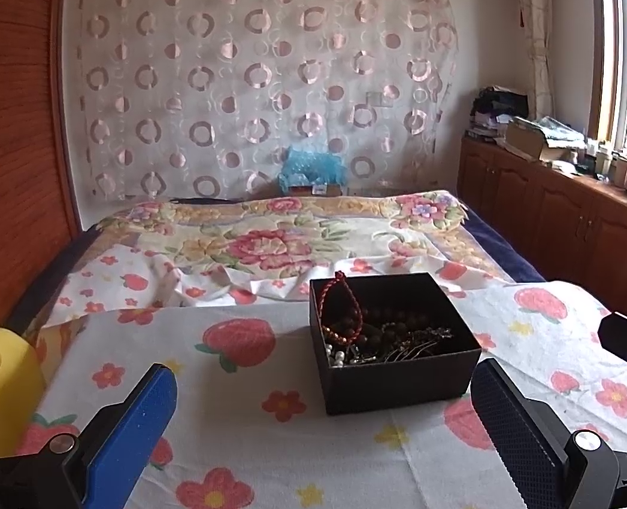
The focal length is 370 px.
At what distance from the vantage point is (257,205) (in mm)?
1466

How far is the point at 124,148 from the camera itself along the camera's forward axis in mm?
1908

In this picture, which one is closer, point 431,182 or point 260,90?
point 260,90

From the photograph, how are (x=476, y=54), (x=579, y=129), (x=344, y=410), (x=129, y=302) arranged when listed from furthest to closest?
1. (x=476, y=54)
2. (x=579, y=129)
3. (x=129, y=302)
4. (x=344, y=410)

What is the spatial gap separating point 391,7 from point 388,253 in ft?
5.159

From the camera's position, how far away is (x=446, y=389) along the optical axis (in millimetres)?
283

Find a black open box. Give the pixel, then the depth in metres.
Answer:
(400,381), 0.269 metres

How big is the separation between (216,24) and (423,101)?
4.219 ft

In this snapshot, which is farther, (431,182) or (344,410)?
(431,182)

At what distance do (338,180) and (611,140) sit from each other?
1630 millimetres

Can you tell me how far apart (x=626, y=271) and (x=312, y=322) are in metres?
1.384

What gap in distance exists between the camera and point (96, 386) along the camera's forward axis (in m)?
0.292

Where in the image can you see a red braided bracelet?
[347, 301]

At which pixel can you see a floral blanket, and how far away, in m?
[278,238], 1.240 m

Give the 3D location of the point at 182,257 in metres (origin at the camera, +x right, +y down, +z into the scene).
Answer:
(-0.410, 0.008, 1.103)

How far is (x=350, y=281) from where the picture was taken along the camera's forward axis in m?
0.367

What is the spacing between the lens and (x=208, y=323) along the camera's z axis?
0.388 metres

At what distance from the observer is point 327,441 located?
0.847 feet

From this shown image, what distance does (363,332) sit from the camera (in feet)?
1.207

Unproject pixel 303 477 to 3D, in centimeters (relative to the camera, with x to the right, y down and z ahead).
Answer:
(-0.8, 15.8, 22.8)
